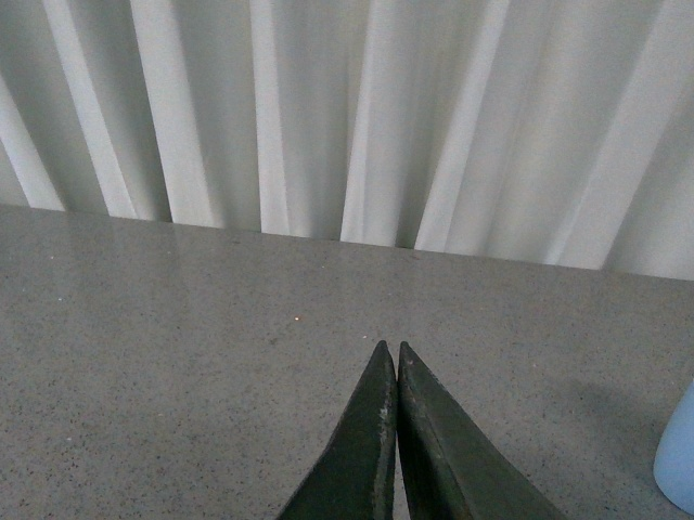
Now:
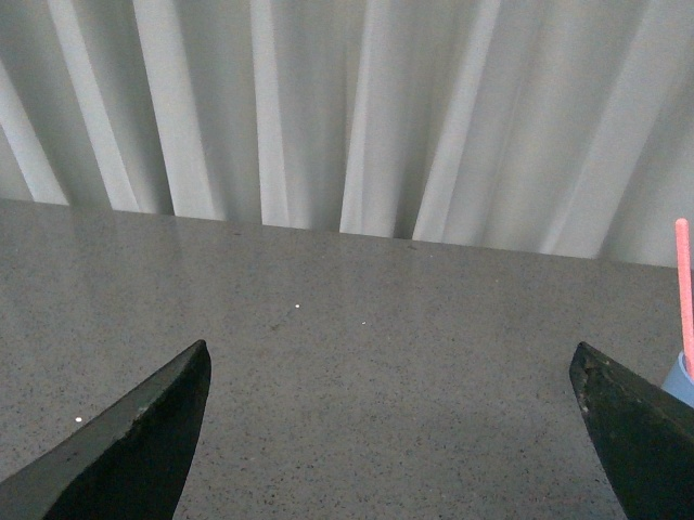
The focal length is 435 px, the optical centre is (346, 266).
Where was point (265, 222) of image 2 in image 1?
[264, 230]
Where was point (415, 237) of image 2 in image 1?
[418, 247]
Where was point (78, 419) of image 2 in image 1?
[69, 439]
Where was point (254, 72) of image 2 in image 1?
[254, 77]
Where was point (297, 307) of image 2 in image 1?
[296, 319]
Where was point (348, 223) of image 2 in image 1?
[349, 232]
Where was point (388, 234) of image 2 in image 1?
[390, 243]
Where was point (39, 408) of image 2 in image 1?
[28, 427]
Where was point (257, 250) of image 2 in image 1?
[256, 259]
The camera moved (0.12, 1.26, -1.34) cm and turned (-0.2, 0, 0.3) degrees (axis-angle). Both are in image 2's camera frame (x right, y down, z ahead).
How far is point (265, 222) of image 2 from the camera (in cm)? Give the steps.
Match in image 1: (264, 230)
Lens distortion: small
Without the rotation = (264, 230) rotated by (0.2, 0, -0.3) degrees = (264, 229)
Shift in y = 229 - 222 = 7 px, too small to triangulate
Estimated depth ≈ 73.0 cm
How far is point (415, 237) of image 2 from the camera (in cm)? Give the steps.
Match in image 1: (418, 247)
Lens distortion: small
Without the rotation = (418, 247) rotated by (0.2, 0, -0.3) degrees = (418, 245)
Shift in y = 245 - 237 = 8 px, too small to triangulate
Estimated depth ≈ 69.2 cm
